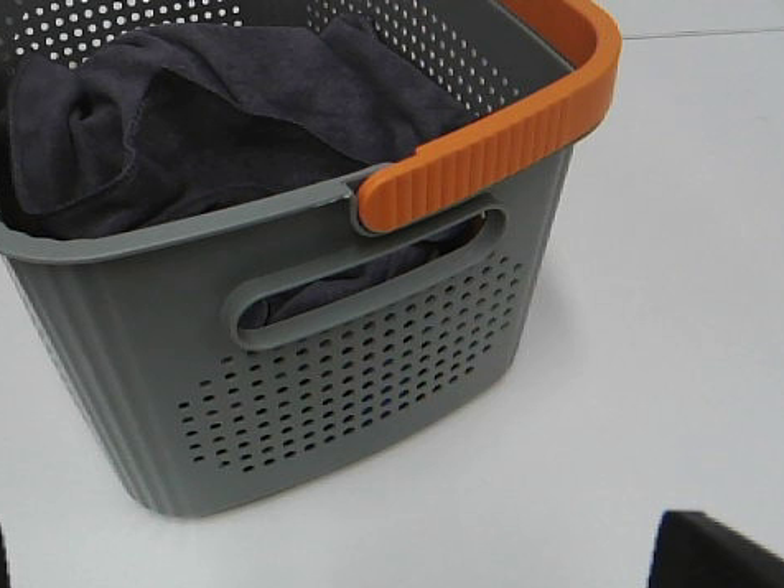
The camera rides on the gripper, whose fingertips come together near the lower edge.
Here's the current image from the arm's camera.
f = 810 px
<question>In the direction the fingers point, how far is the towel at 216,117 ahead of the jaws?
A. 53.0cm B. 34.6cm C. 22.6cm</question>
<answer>B</answer>
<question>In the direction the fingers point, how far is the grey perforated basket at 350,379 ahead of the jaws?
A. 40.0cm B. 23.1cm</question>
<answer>B</answer>
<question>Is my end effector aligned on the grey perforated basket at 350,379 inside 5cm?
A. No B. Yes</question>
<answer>A</answer>
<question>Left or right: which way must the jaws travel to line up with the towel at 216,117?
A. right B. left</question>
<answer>B</answer>
